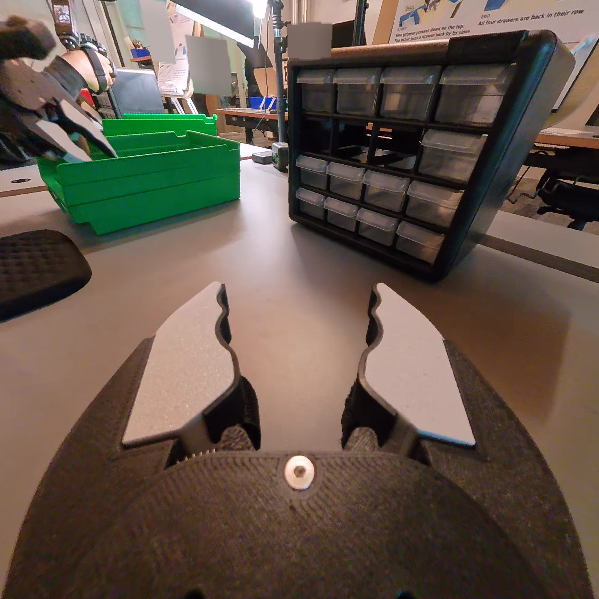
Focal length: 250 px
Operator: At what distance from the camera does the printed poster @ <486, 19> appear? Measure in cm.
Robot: 34.5 cm
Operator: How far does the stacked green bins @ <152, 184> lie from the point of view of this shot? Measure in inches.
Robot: 15.6 in
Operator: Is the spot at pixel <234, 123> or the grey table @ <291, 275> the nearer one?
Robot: the grey table @ <291, 275>
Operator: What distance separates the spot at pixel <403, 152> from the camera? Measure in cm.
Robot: 27.9 cm
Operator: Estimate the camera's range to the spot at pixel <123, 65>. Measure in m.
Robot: 4.082 m
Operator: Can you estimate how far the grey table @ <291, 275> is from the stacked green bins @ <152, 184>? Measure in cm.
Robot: 27.9 cm
